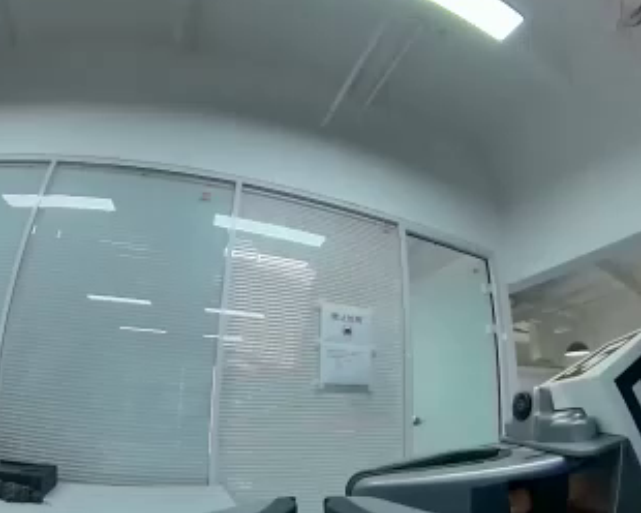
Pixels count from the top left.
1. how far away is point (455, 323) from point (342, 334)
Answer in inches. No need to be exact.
~37 inches
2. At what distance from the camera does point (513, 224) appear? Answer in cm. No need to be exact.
~254 centimetres
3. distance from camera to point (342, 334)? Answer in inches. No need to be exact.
~66 inches
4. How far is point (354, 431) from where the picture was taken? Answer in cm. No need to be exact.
~145 centimetres
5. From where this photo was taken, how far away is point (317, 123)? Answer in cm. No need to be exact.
~231 centimetres
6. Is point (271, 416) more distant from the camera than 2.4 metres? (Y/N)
N
